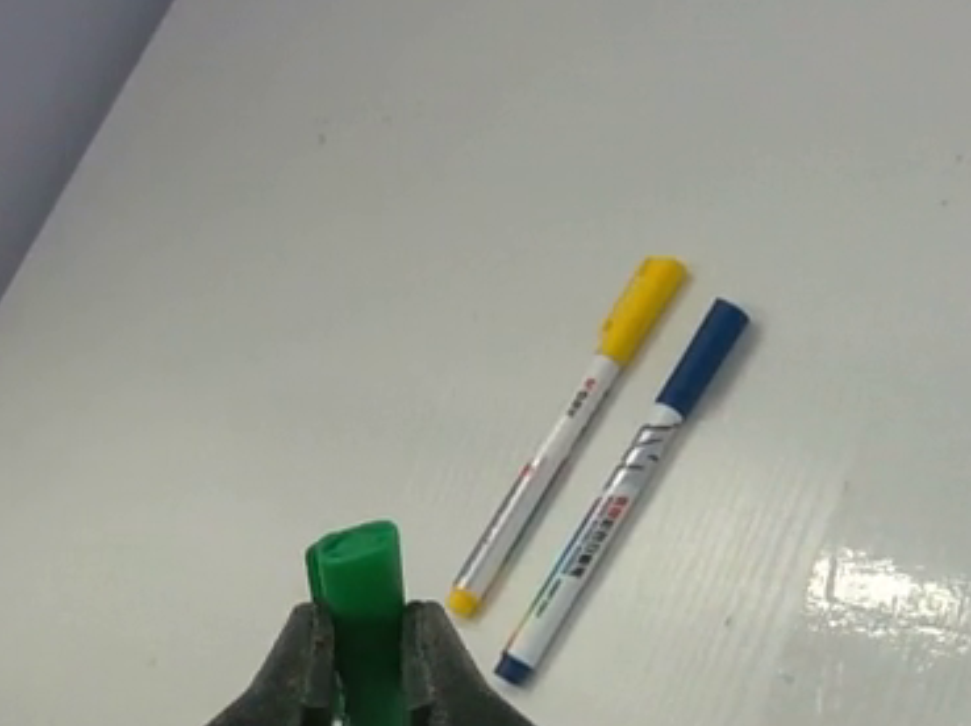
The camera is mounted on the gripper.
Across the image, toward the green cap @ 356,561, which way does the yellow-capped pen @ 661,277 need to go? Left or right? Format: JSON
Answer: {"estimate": "left"}
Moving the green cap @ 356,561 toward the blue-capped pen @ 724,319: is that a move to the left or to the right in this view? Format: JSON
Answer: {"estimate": "right"}
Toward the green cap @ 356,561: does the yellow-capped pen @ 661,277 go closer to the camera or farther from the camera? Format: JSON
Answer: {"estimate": "closer"}
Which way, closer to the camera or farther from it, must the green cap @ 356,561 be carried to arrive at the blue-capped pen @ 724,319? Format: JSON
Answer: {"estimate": "farther"}
